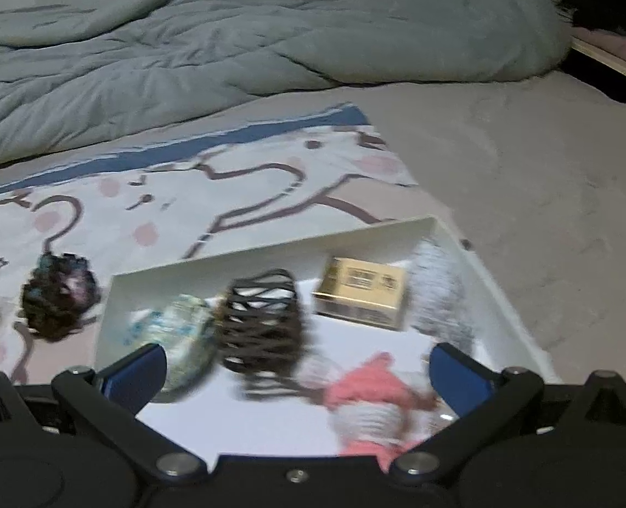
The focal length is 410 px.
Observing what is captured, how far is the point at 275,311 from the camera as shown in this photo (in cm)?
31.3

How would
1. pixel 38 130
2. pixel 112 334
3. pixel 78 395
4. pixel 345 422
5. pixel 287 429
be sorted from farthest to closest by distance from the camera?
pixel 38 130 → pixel 112 334 → pixel 287 429 → pixel 345 422 → pixel 78 395

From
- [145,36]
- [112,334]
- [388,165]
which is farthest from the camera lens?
[145,36]

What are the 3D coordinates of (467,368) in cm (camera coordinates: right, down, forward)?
(4.4, 3.3, 10.7)

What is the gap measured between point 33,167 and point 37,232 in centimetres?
25.7

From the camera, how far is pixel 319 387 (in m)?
0.28

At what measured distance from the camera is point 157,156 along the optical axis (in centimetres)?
59.5

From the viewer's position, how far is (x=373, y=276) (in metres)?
0.36

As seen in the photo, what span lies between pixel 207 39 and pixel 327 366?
695mm

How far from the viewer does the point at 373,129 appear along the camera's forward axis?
589mm

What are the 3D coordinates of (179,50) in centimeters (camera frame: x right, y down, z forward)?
(-26.6, -40.6, 71.3)

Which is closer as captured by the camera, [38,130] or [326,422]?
[326,422]

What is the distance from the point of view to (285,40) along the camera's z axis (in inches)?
28.51

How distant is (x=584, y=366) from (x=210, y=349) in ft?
1.12

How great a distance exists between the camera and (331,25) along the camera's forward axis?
29.93 inches

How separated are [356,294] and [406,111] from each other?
0.47 metres

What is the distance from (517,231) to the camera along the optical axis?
0.46 meters

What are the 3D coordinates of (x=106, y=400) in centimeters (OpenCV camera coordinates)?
(-4.3, 3.1, 7.3)

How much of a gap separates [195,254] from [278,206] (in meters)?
0.12

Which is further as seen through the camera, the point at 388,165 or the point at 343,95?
the point at 343,95

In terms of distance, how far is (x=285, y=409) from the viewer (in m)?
0.29

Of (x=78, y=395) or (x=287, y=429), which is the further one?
(x=287, y=429)

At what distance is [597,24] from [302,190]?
1.05 m
